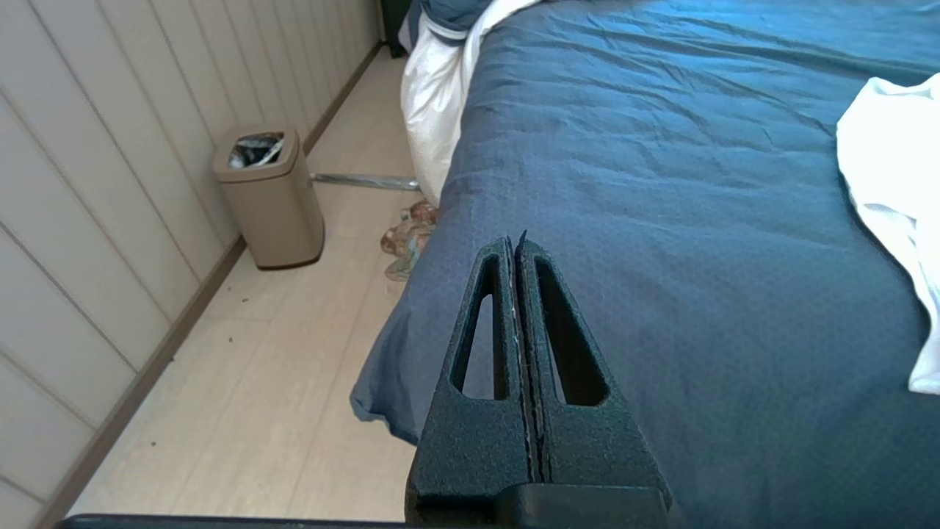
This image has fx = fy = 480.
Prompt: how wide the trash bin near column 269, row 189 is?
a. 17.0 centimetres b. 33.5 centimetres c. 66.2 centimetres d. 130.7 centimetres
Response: a

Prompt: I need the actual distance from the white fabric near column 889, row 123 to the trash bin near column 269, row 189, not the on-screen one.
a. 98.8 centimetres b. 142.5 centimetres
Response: a

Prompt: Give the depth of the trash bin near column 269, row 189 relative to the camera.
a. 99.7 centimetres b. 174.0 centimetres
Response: a

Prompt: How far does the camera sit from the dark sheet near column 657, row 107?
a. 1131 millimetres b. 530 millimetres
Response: b

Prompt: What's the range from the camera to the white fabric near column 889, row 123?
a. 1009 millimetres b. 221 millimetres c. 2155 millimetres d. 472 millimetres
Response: d

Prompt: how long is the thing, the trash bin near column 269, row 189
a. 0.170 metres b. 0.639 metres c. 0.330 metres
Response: c

